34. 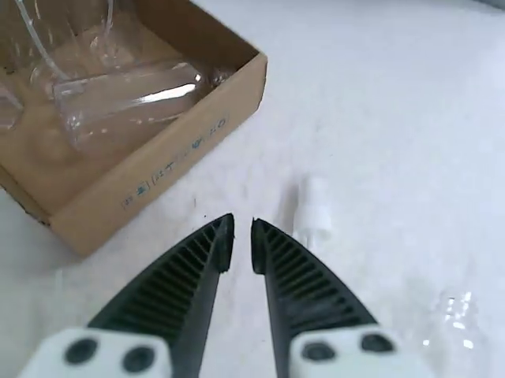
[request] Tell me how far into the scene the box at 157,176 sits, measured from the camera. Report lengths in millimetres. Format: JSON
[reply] {"answer_mm": 228}
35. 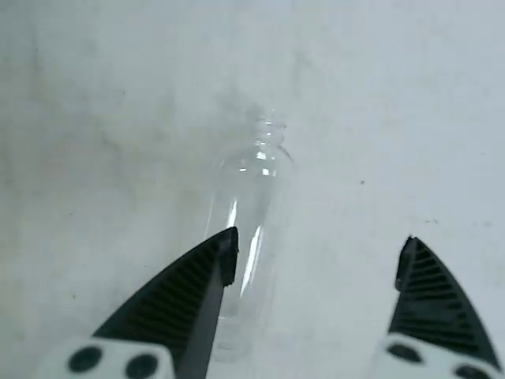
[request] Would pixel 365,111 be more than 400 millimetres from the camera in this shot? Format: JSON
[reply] {"answer": false}
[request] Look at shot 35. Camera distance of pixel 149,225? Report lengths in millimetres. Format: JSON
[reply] {"answer_mm": 202}
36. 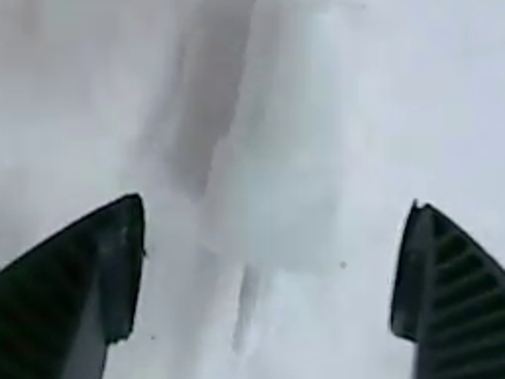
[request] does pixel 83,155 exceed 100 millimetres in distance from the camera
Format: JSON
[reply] {"answer": true}
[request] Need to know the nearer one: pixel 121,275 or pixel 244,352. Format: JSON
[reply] {"answer": "pixel 121,275"}
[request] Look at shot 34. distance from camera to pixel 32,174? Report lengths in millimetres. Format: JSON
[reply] {"answer_mm": 245}
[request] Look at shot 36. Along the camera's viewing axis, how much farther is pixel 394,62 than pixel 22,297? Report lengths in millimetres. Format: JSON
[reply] {"answer_mm": 60}
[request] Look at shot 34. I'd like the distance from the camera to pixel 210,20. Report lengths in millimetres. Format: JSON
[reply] {"answer_mm": 260}
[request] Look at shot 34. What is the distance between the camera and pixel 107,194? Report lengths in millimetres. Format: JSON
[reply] {"answer_mm": 193}
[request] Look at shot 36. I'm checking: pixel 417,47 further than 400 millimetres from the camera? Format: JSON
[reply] {"answer": false}
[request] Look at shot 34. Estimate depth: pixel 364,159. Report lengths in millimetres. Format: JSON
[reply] {"answer_mm": 298}
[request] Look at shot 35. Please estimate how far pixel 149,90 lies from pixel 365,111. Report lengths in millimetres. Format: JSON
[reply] {"answer_mm": 127}
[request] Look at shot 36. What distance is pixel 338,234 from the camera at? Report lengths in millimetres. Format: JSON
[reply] {"answer_mm": 178}
